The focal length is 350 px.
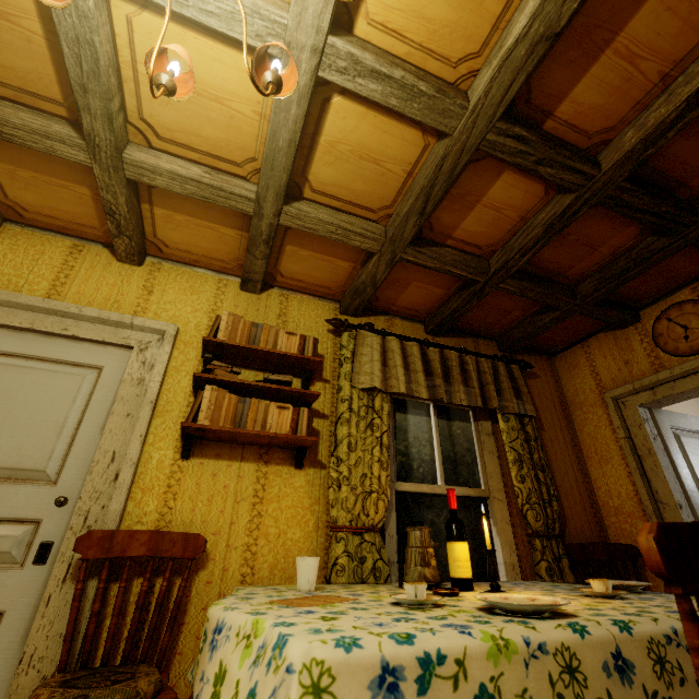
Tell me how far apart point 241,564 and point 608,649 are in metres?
1.67

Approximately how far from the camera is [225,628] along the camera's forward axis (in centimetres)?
106

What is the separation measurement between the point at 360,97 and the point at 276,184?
1.97 feet

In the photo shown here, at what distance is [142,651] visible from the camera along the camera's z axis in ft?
5.00

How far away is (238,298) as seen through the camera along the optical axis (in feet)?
8.89

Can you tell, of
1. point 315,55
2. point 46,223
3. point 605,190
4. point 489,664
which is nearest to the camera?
point 489,664

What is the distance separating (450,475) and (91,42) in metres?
3.18

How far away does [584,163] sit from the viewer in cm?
182

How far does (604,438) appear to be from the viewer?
3145 millimetres

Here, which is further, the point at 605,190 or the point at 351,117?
the point at 605,190

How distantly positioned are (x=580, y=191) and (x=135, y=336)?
9.29 feet

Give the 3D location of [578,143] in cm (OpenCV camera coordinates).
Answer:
(121, -109, 185)

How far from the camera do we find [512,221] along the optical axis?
229cm

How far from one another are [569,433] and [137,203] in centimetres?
402

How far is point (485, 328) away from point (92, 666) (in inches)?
137

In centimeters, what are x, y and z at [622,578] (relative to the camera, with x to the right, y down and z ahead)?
(219, 184, 281)

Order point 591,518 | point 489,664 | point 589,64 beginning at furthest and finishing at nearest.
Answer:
point 591,518 > point 589,64 > point 489,664

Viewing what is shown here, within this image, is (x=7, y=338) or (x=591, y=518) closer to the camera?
(x=7, y=338)

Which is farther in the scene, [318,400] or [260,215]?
[318,400]

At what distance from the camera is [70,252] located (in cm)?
239

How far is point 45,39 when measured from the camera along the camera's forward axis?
1.50 m

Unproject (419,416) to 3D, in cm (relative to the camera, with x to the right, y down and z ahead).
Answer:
(58, 56, 289)

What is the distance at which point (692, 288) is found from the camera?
8.98ft
